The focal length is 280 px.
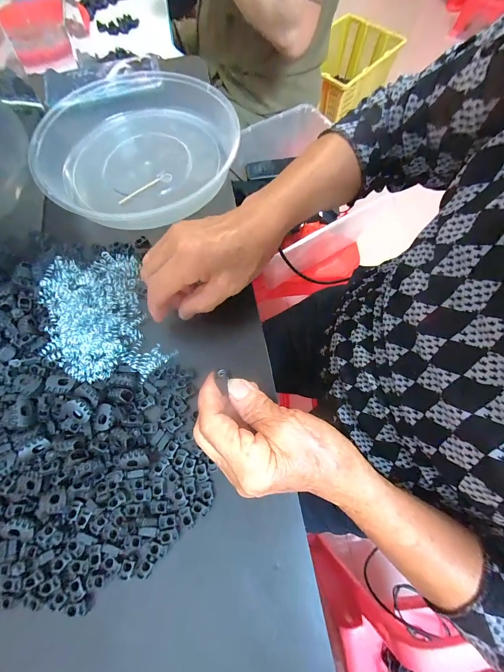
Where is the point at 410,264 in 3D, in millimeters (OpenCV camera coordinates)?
(135, -61, 235)

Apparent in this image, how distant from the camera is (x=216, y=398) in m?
0.20

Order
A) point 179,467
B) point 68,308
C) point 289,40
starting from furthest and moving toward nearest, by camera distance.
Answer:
1. point 289,40
2. point 68,308
3. point 179,467

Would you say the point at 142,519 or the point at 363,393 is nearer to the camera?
the point at 142,519

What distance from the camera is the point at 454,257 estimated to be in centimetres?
19.2

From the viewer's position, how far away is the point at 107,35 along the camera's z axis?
0.64m

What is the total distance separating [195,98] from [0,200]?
266mm

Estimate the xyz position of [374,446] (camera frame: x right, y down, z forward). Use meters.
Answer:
(0.124, 0.112, 0.279)

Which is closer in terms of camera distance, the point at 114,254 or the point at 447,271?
the point at 447,271

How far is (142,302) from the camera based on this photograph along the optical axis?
0.922 ft

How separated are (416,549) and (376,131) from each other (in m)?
0.34

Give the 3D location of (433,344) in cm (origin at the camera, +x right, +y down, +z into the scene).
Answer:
(13.6, 0.6, 20.7)

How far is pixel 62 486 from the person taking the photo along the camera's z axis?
8.40 inches

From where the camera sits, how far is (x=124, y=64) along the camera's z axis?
0.40 m

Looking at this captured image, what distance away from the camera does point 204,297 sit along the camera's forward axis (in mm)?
233

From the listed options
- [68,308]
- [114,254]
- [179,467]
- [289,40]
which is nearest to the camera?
[179,467]

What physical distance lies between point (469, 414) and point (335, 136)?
0.26 metres

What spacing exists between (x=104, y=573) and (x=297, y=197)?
332 millimetres

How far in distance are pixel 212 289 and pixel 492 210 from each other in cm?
19.3

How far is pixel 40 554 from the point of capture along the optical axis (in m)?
0.20

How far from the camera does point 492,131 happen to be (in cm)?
18.9

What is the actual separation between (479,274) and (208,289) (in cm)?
18.9
